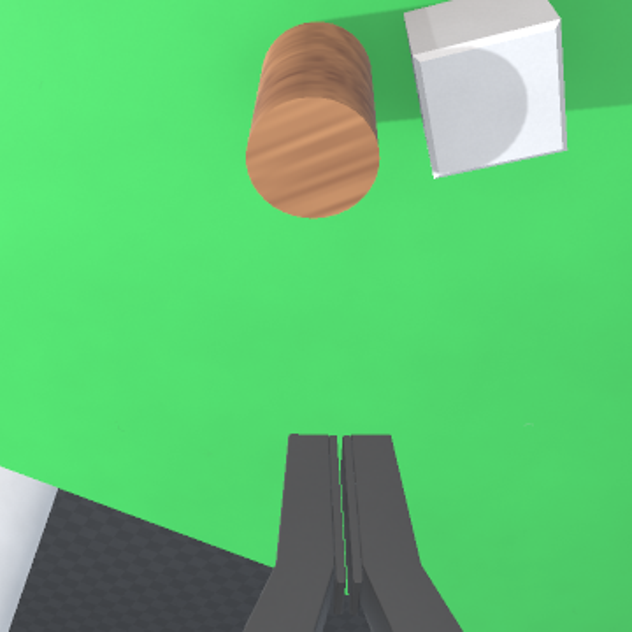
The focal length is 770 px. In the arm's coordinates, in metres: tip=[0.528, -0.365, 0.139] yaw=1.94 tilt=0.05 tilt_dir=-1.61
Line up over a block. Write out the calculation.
Block: pixel (488, 81)
Going straight down, the gripper lands at: (337, 176)
Offset right in the picture ≈ 0.032 m
Offset up in the picture ≈ 0.041 m
Picture right, in the arm's axes = (cos(yaw), sin(yaw)) = (cos(1.94), sin(1.94)) = (-0.361, 0.933)
Picture up, in the arm's axes = (-sin(yaw), cos(yaw)) = (-0.933, -0.361)
Move = offset right × picture right + offset up × picture up = 0.032 × (-0.361, 0.933) + 0.041 × (-0.933, -0.361) = (-0.050, 0.015) m
Target = tip + move = (0.528, -0.365) + (-0.050, 0.015) = (0.478, -0.350) m
Distance to move = √((-0.050)² + 0.015²) = 0.052 m
Lined up already (within 0.02 m)? 0.052 ≥ 0.02, so no
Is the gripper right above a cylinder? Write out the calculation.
Cylinder: pixel (315, 123)
Going straight down, the gripper lands at: (337, 176)
Offset right in the picture ≈ -0.007 m
Offset up in the picture ≈ 0.038 m
Picture right, in the arm's axes = (cos(yaw), sin(yaw)) = (cos(1.94), sin(1.94)) = (-0.361, 0.933)
Picture up, in the arm's axes = (-sin(yaw), cos(yaw)) = (-0.933, -0.361)
Move = offset right × picture right + offset up × picture up = -0.007 × (-0.361, 0.933) + 0.038 × (-0.933, -0.361) = (-0.033, -0.020) m
Target = tip + move = (0.528, -0.365) + (-0.033, -0.020) = (0.495, -0.385) m
Distance to move = √((-0.033)² + (-0.020)²) = 0.039 m
Lined up (within 0.02 m)? 0.039 ≥ 0.02, so no
